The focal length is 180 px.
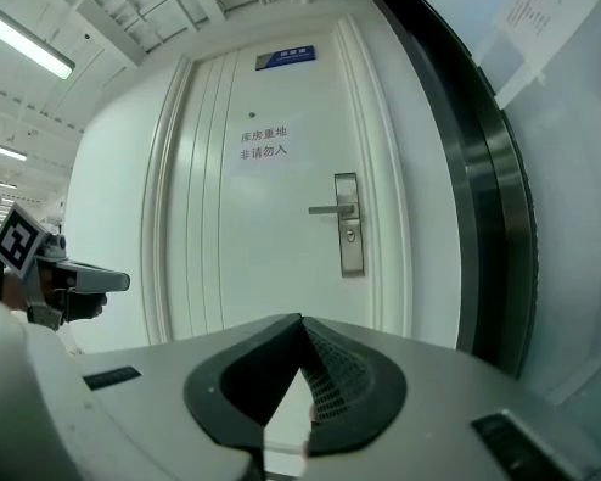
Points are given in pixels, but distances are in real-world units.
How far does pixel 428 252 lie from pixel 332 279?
1.023 feet

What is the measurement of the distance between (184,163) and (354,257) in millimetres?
802

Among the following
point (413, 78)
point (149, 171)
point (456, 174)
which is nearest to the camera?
point (456, 174)

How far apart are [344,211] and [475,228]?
0.397 m

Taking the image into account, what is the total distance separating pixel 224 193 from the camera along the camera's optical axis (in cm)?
65.3

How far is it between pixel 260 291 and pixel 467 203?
2.362ft

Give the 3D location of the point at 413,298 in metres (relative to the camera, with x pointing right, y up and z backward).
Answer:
(0.334, -0.180, -0.486)

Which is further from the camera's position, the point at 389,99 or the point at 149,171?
the point at 149,171

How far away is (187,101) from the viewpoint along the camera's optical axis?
73.7cm

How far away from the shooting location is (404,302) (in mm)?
476

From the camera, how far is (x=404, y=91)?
0.524 meters

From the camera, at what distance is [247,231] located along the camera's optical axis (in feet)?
2.056

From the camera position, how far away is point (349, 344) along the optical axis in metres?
0.075

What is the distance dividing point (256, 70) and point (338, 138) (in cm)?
59.6

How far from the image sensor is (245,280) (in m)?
0.618

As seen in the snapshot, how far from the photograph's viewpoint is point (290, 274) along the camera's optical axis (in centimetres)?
59.3

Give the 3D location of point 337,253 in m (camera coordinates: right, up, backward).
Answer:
(0.117, -0.043, -0.571)

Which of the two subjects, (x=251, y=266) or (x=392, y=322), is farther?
(x=251, y=266)

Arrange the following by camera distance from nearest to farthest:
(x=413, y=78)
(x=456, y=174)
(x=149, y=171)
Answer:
(x=456, y=174) → (x=413, y=78) → (x=149, y=171)

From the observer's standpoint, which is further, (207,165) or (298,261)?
(207,165)

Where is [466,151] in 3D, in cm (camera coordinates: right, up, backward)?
(53.1, 27.6, -41.8)

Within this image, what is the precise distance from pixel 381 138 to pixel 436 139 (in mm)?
219

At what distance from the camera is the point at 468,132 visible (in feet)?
1.352
